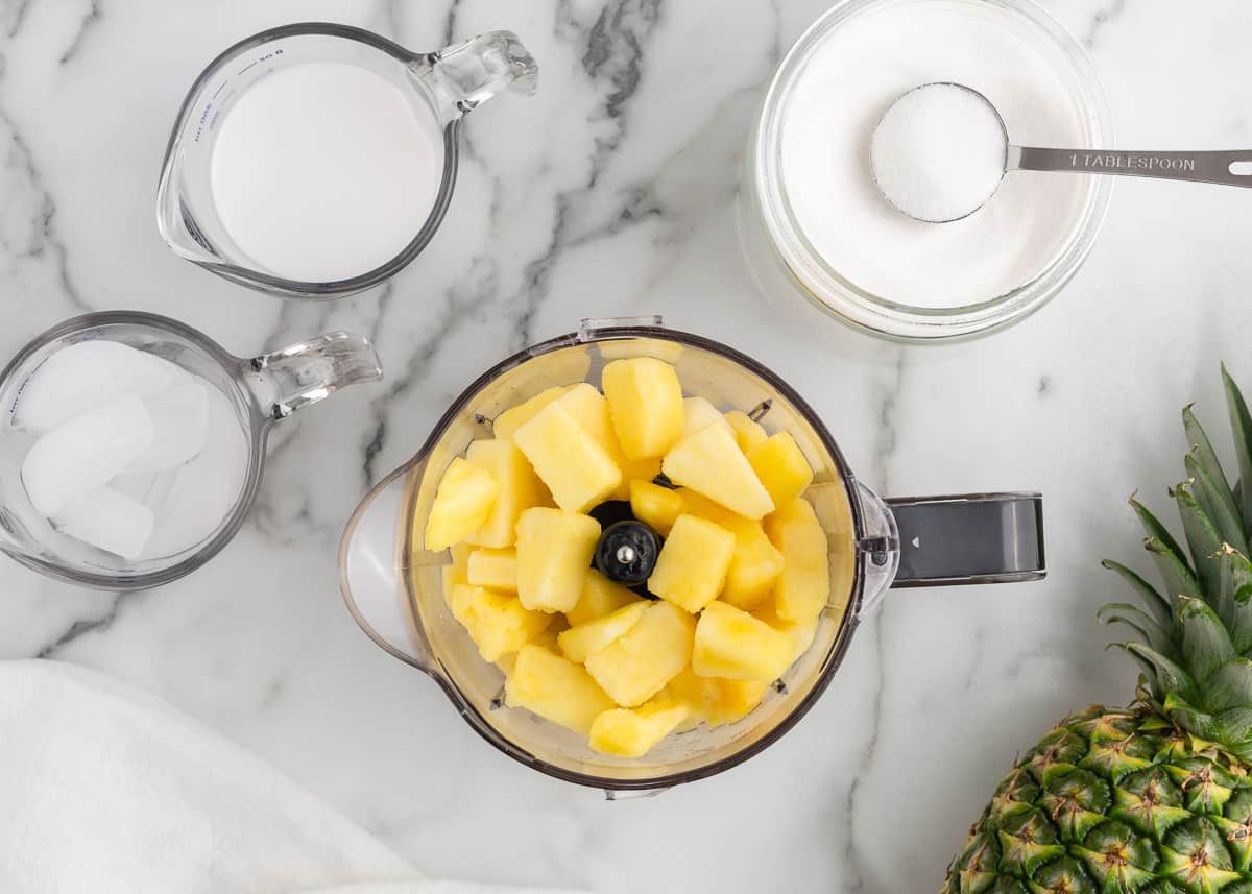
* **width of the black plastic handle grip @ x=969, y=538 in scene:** 1.1 in
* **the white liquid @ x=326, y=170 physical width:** 3.0 in
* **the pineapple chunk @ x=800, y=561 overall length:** 1.6 in
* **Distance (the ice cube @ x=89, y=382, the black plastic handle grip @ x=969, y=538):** 11.9 in
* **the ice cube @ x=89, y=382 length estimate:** 2.3 in
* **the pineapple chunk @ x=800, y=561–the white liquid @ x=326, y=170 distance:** 8.3 in
